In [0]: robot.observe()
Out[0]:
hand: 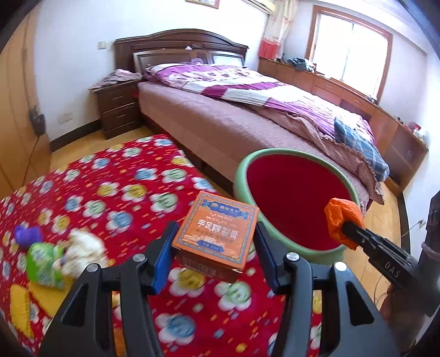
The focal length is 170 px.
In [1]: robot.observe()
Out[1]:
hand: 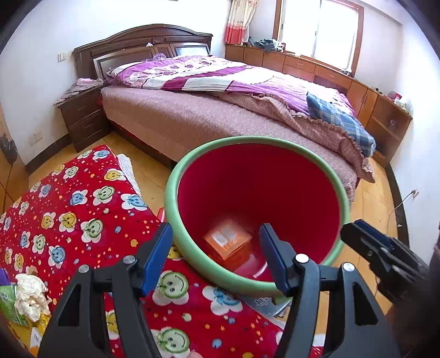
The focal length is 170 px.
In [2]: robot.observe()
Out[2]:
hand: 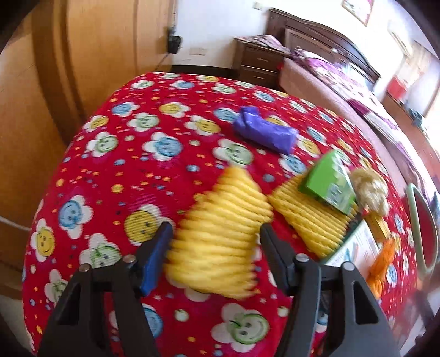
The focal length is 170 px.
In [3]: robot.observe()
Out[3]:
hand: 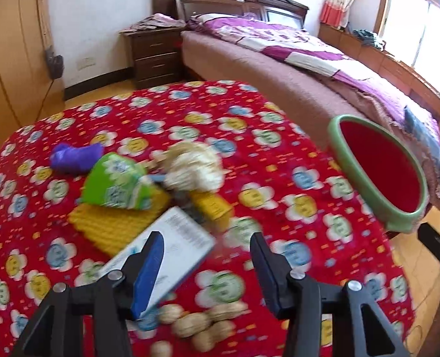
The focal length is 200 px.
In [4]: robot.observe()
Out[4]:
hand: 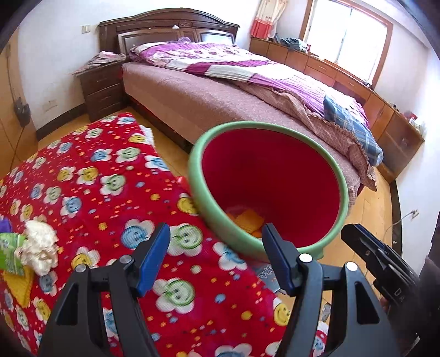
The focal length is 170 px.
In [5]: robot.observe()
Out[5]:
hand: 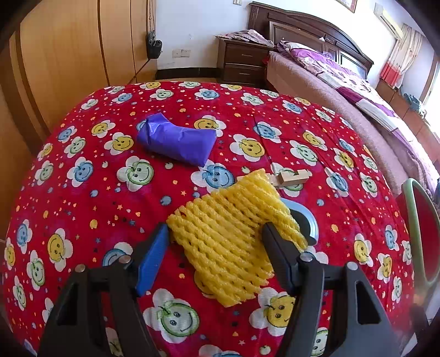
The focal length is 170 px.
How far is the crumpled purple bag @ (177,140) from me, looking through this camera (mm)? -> 146 mm.
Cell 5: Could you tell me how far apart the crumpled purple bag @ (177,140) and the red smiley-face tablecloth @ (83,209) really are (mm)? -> 112 mm.
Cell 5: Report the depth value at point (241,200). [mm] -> 111 mm.
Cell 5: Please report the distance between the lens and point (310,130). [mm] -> 219 mm.
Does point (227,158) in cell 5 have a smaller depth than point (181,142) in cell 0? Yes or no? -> Yes.
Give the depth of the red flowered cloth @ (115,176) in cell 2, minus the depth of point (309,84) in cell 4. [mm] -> -965 mm.
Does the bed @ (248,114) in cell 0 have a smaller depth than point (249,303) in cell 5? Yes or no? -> No.
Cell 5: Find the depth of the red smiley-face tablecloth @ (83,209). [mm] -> 117 mm.
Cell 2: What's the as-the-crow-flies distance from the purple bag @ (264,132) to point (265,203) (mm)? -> 86 mm.
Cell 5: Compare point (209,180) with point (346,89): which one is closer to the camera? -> Point (209,180).
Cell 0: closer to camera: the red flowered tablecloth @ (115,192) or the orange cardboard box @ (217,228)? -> The orange cardboard box.
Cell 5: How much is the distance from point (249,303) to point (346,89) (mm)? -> 1245 mm.
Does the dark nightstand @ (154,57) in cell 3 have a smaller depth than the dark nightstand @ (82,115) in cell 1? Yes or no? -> No.
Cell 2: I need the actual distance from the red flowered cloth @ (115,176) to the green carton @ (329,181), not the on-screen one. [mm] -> 194 mm.
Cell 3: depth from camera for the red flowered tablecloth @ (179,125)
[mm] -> 285 mm.
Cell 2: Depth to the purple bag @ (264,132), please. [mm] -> 175 mm.
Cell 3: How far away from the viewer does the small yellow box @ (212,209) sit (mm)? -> 166 mm.
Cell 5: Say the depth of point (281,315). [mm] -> 86 mm.
